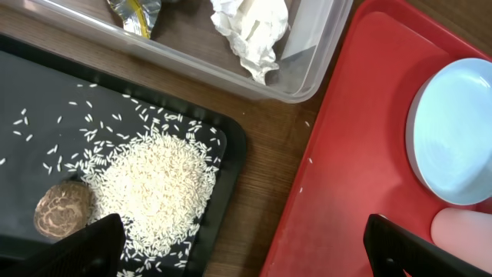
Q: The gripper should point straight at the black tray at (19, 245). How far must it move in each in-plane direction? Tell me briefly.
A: Approximately 19.4cm left and 10.2cm down.
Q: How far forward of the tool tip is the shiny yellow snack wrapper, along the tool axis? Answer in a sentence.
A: The shiny yellow snack wrapper is 16.1cm ahead.
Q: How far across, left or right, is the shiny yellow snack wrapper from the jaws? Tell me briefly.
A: Close to 9.1cm left.
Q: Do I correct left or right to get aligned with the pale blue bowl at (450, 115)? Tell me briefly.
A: right
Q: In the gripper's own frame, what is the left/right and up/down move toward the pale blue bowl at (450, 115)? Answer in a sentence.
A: You'd move 26.8cm right and 4.3cm down.
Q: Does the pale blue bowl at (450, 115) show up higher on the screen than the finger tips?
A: Yes.
